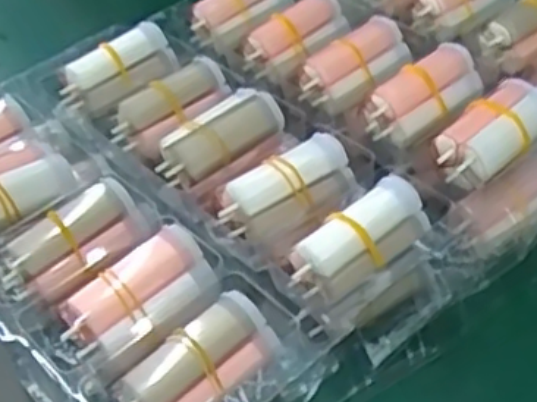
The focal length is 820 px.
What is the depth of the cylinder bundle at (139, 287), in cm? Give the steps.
Opposite edges: (64, 336), (194, 238)
Real size ≈ 7.1 cm
Size in pixels = sqrt((194 - 64)^2 + (336 - 238)^2) = 163 px
Depth = focal length * real size / size in pixels = 820 * 7.1 / 163 = 35.7 cm
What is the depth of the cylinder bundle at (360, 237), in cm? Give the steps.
Opposite edges: (293, 279), (418, 192)
Real size ≈ 6.9 cm
Size in pixels = sqrt((418 - 293)^2 + (279 - 192)^2) = 152 px
Depth = focal length * real size / size in pixels = 820 * 6.9 / 152 = 37.2 cm
